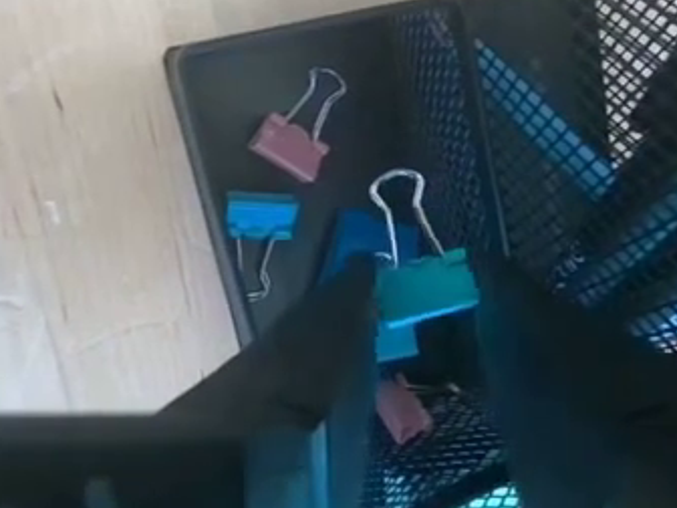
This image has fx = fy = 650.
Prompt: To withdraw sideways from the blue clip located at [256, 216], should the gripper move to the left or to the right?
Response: right

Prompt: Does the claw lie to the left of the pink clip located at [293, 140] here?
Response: No.

